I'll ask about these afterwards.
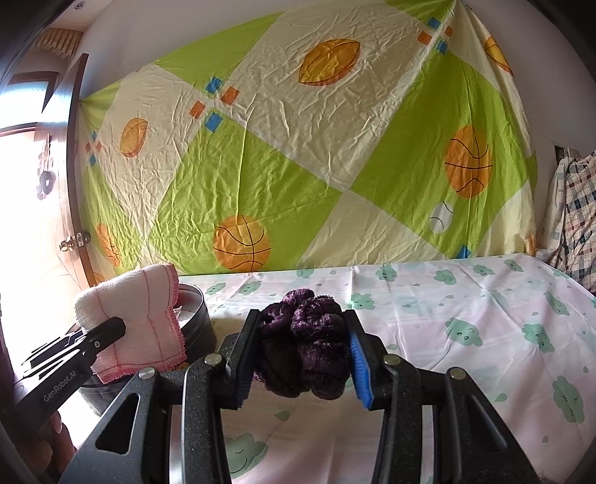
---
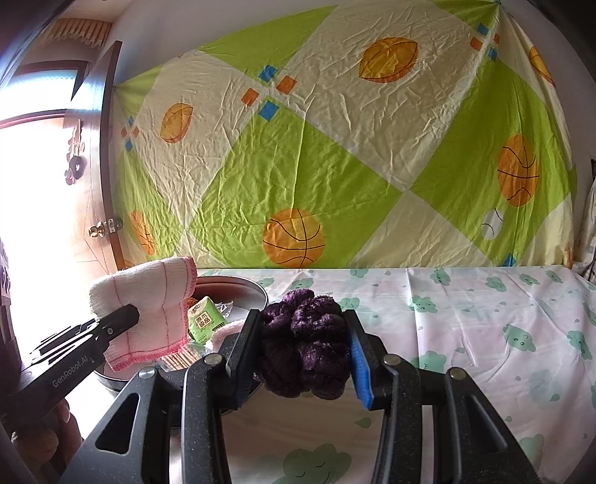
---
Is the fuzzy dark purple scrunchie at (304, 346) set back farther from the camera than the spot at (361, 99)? No
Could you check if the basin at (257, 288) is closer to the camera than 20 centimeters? No
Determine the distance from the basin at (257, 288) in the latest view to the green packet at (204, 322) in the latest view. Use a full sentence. Taking depth into account, the basin at (257, 288) in the latest view and the green packet at (204, 322) in the latest view are 9.1 centimeters apart.
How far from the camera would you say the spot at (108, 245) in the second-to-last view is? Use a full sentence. The depth of the spot at (108, 245) in the second-to-last view is 60.5 centimeters.
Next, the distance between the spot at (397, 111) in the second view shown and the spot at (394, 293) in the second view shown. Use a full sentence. Taking depth into account, the spot at (397, 111) in the second view shown and the spot at (394, 293) in the second view shown are 34.4 centimeters apart.
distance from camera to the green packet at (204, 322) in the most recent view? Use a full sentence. The picture puts the green packet at (204, 322) in the most recent view at a depth of 26.7 centimeters.
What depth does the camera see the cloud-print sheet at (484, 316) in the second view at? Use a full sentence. The distance between the lens and the cloud-print sheet at (484, 316) in the second view is 24.3 centimeters.
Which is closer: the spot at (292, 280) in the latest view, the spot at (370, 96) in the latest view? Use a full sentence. Of the two, the spot at (292, 280) in the latest view and the spot at (370, 96) in the latest view, the one nearest the camera is the spot at (370, 96) in the latest view.
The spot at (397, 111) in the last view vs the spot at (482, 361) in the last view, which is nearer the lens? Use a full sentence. In the comparison between the spot at (397, 111) in the last view and the spot at (482, 361) in the last view, the closer to the camera is the spot at (482, 361) in the last view.
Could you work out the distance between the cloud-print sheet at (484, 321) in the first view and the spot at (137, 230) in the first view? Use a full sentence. A straight line from the cloud-print sheet at (484, 321) in the first view to the spot at (137, 230) in the first view would be 82.0 centimeters long.
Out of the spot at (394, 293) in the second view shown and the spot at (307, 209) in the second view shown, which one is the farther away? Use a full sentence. Of the two, the spot at (394, 293) in the second view shown and the spot at (307, 209) in the second view shown, the farther is the spot at (307, 209) in the second view shown.
